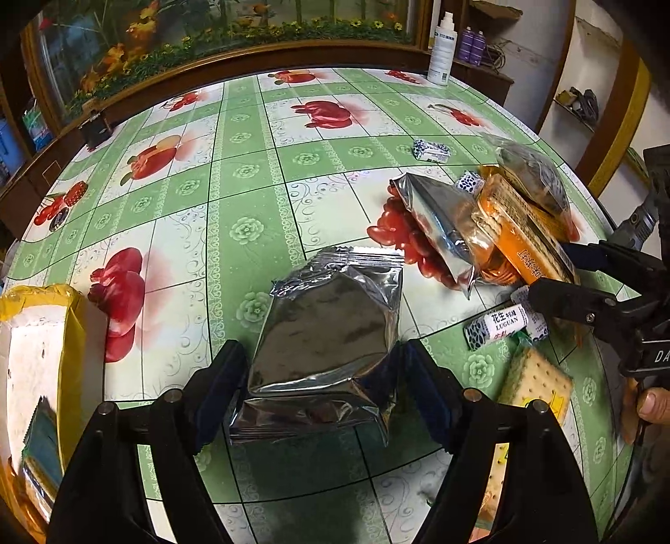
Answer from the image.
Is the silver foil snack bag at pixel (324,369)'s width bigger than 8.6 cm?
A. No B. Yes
A

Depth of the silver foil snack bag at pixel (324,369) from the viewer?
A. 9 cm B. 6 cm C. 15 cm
A

